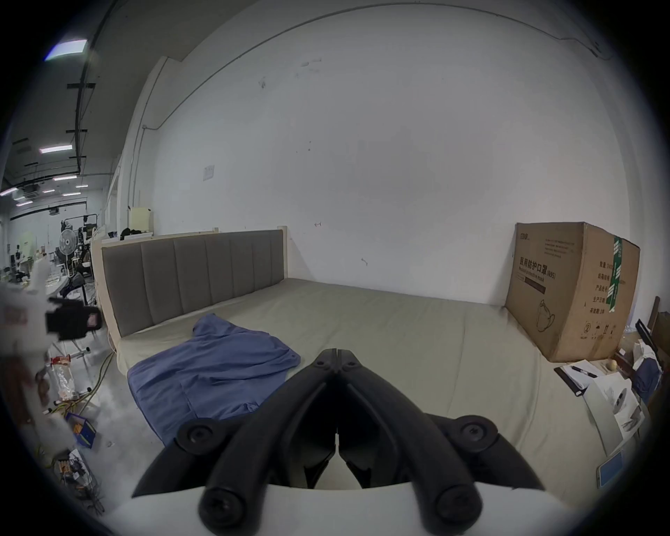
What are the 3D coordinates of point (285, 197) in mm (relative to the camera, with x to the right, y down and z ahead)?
(-364, -523, 1374)

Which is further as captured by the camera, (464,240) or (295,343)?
(464,240)

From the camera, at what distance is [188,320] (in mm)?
681

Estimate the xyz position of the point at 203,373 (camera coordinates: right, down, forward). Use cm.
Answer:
(-34.5, 27.6, 40.2)

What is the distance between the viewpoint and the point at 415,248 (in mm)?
1089

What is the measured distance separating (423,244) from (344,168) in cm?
67.9

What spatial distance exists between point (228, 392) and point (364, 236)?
105.9 cm

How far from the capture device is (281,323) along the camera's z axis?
745mm

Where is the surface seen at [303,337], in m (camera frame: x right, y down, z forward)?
(-0.108, 0.238, 0.648)

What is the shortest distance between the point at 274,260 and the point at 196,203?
4.649ft

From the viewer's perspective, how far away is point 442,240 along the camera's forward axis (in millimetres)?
1017

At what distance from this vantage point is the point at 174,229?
2.08 metres

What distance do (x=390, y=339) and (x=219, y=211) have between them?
183.6 cm

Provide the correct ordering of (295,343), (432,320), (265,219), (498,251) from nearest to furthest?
(295,343), (432,320), (498,251), (265,219)

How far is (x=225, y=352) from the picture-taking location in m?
0.51

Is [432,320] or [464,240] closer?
[432,320]

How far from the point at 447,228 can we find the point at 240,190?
162.3 centimetres

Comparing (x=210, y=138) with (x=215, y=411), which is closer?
(x=215, y=411)

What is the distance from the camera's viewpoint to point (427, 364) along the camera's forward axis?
1.629ft

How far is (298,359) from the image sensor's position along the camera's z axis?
0.53 meters

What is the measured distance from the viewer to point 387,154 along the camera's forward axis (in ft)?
3.42

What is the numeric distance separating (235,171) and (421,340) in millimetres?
1878

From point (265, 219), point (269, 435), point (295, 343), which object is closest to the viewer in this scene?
point (269, 435)
